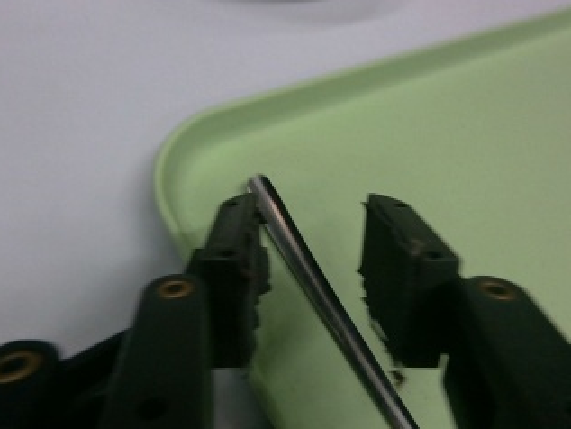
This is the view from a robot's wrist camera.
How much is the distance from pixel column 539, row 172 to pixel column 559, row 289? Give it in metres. About 0.058 metres, straight-line.
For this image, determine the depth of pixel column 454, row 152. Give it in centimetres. Around 17.4 centimetres.
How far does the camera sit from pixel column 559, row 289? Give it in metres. Maybe 0.147 metres.
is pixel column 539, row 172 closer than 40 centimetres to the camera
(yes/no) Yes.
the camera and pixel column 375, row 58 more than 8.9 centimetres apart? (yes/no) Yes.
